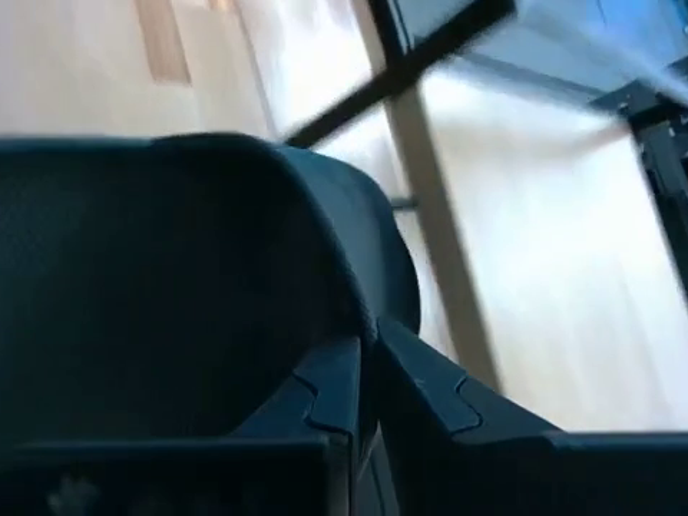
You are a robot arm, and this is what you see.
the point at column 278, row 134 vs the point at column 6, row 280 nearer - The point at column 6, row 280
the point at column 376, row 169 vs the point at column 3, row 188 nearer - The point at column 3, row 188
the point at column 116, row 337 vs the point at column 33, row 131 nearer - The point at column 116, row 337
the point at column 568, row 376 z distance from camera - 145 millimetres
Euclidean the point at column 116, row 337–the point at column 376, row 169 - 245 millimetres
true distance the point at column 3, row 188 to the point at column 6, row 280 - 26 millimetres
